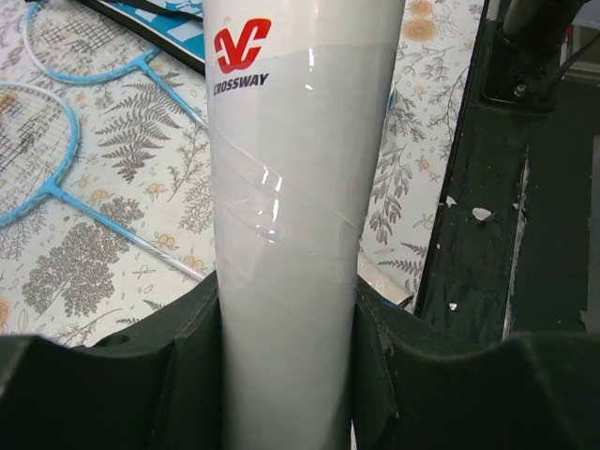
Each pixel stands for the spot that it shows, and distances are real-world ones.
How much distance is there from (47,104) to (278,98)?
18.60 inches

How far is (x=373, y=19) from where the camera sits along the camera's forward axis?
0.086 metres

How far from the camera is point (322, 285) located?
93 millimetres

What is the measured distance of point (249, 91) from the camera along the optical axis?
87mm

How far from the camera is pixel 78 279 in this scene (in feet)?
1.097

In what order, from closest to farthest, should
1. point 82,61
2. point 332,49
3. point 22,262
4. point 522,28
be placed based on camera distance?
point 332,49, point 22,262, point 522,28, point 82,61

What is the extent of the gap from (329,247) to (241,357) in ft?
0.124

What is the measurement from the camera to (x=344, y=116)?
8.7 cm

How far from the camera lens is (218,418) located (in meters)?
0.113

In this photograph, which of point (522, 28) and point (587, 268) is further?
point (522, 28)

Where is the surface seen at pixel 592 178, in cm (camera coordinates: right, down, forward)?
(27.1, -4.5, 32.8)

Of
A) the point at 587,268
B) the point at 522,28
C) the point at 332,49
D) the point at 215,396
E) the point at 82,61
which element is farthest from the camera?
the point at 82,61

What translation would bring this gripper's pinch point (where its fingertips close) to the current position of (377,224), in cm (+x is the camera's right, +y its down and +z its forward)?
(7.7, -2.1, 17.9)

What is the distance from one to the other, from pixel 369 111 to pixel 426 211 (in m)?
0.260

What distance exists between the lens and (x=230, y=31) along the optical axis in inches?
3.46

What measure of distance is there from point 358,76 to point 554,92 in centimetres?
39.4

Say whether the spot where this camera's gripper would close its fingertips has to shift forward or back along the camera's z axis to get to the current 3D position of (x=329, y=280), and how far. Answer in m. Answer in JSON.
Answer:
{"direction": "back", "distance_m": 0.056}

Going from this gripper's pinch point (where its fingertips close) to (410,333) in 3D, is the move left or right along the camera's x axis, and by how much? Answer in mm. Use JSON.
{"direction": "right", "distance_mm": 27}

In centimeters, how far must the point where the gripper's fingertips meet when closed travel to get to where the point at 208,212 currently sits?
21.9

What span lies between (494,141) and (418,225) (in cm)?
12.4

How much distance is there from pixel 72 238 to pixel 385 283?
295 mm

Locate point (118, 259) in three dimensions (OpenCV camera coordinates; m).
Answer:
(-0.162, 0.029, 0.339)

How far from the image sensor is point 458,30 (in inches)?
16.77

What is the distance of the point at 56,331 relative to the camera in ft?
1.033

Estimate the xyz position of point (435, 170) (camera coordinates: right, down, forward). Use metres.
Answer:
(0.135, -0.055, 0.347)

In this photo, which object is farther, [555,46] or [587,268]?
[555,46]

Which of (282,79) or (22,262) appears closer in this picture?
(282,79)
